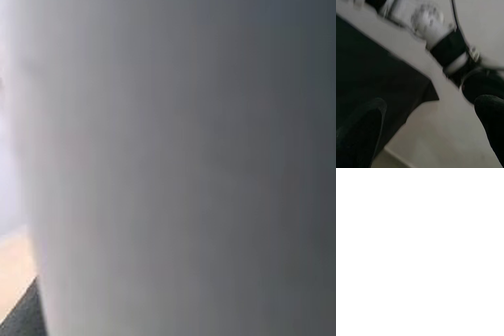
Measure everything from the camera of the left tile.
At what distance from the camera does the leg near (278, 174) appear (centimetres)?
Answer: The leg near (278, 174) sits 4.9 cm from the camera.
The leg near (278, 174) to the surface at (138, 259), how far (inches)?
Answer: Measured point to point, the leg near (278, 174) and the surface at (138, 259) are 0.7 in apart.
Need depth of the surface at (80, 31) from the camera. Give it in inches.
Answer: The surface at (80, 31) sits 2.0 in from the camera.
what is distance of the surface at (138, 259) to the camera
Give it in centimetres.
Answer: The estimated depth of the surface at (138, 259) from the camera is 5.6 cm.
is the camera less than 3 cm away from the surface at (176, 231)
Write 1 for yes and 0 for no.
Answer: 0
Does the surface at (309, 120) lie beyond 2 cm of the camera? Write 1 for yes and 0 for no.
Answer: 1
